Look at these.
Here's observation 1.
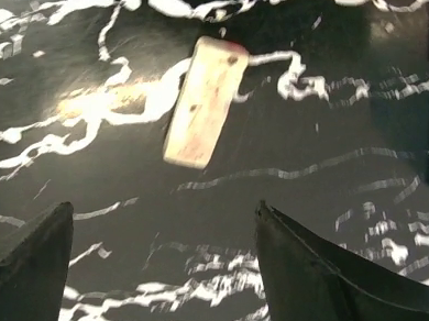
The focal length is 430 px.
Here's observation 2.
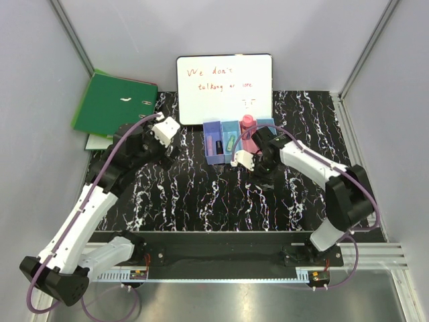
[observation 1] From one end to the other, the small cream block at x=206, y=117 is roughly 6 cm.
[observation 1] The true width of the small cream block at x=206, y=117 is 2 cm.
